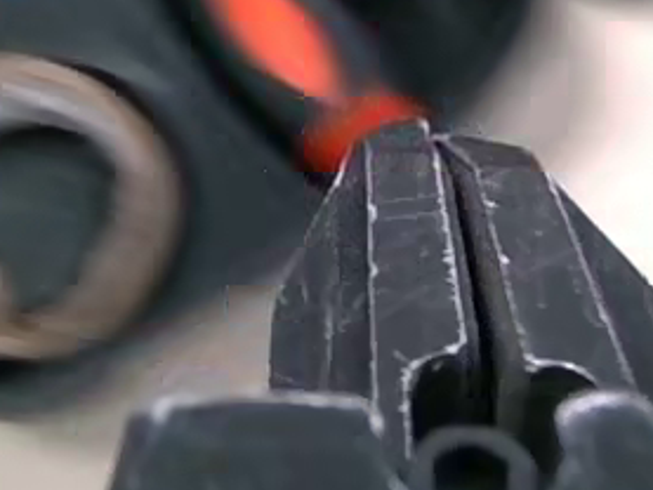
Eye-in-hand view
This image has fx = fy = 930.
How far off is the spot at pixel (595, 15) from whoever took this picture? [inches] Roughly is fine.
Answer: 8 inches
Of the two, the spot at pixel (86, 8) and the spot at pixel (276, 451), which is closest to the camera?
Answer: the spot at pixel (276, 451)
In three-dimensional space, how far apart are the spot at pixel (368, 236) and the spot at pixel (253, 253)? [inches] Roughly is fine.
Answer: 3 inches
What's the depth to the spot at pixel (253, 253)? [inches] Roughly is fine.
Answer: 6 inches
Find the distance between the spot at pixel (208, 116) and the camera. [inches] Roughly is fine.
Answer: 7 inches
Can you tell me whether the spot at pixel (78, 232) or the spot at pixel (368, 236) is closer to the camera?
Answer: the spot at pixel (368, 236)
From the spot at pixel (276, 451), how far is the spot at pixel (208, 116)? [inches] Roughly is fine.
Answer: 5 inches
